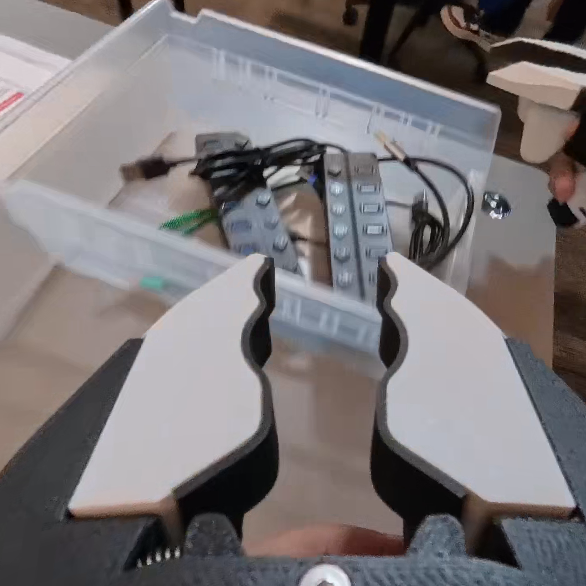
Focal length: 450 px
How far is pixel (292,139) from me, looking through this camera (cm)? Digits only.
39
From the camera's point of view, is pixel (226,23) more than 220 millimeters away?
yes
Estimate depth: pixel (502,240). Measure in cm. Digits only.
39
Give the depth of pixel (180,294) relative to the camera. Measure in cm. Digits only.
31
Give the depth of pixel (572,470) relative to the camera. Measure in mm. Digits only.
64
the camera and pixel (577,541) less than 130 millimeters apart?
yes
